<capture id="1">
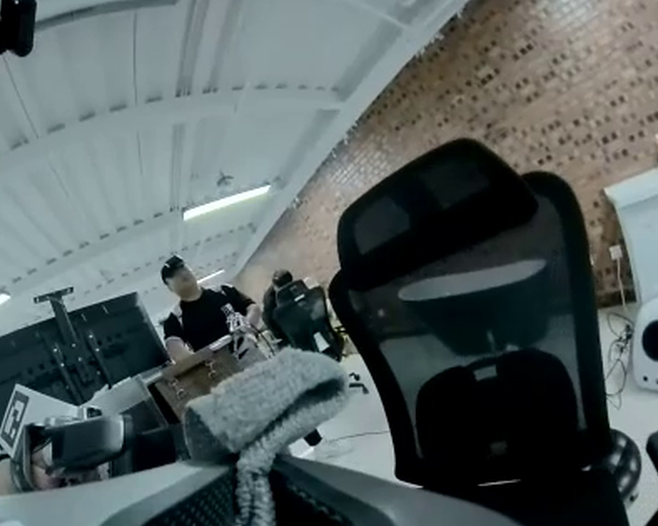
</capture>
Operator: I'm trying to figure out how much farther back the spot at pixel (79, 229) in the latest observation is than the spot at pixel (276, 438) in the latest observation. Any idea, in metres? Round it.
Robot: 1.9
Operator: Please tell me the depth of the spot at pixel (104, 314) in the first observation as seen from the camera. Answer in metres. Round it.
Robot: 1.2
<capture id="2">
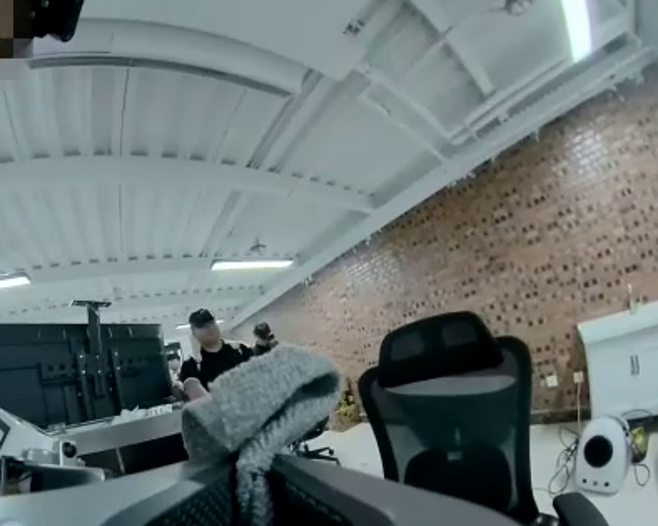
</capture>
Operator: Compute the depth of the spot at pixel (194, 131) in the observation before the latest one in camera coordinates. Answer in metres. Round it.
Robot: 2.1
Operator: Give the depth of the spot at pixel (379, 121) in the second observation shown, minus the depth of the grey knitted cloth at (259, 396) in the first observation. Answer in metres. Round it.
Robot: 2.2
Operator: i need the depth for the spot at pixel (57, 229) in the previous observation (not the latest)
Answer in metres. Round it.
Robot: 1.7
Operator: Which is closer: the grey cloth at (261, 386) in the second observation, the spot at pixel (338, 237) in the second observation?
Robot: grey cloth at (261, 386) in the second observation
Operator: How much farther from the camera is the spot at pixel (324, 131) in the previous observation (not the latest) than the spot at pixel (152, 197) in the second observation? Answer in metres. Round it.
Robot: 1.1
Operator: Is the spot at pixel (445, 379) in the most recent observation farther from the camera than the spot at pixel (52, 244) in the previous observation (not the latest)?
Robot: No
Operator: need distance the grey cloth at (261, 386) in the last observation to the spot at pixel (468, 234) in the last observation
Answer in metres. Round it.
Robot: 3.0
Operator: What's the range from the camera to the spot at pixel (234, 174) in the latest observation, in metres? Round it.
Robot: 2.2
